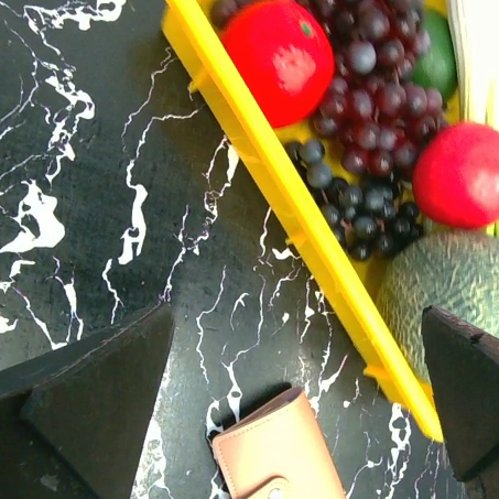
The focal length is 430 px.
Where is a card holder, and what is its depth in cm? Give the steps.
Pixel: (277, 467)
Edges: (228, 487), (326, 449)
Size in the image = sqrt((326 - 228)**2 + (487 - 449)**2) = 105 px
Physical size ~ 7.4 cm
Depth = focal length * physical size / size in the image = 430 * 7.4 / 105 = 30.3 cm
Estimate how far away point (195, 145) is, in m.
0.30
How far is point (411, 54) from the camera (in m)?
0.32
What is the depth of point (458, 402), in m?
0.11
